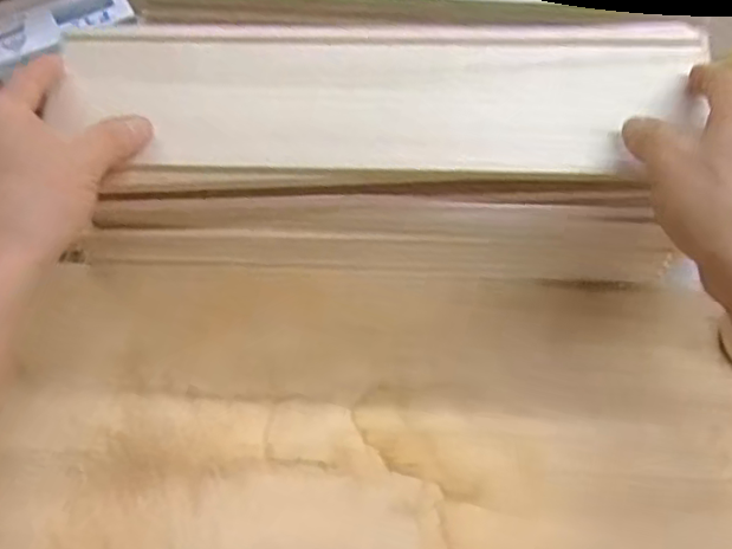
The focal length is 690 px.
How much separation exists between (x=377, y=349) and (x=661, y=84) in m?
0.222

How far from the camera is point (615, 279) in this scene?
17.46 inches

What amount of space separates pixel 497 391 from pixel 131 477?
216mm

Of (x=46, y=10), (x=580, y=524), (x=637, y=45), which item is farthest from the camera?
(x=46, y=10)

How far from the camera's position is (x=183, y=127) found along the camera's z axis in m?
0.404

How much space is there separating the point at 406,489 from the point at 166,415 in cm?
14.8

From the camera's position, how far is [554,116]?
0.397m

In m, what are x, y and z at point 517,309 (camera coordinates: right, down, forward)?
(0.095, 0.022, 0.436)

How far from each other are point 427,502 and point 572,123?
0.740 ft

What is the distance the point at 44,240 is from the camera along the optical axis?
1.027 ft

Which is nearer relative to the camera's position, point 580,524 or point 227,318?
point 580,524

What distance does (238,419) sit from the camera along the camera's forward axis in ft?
1.342

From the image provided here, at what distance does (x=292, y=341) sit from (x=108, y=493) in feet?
0.442

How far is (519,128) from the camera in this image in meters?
0.398

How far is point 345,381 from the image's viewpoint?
1.373 feet

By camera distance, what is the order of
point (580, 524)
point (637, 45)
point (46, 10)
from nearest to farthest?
1. point (580, 524)
2. point (637, 45)
3. point (46, 10)

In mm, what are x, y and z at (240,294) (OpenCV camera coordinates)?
(-81, 13, 446)

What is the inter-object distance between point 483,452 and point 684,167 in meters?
0.186

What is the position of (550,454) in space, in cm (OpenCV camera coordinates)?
(10.2, 10.0, 38.6)

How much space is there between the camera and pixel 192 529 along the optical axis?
14.76 inches

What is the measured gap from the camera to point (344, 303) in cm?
43.8

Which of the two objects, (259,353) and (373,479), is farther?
(259,353)
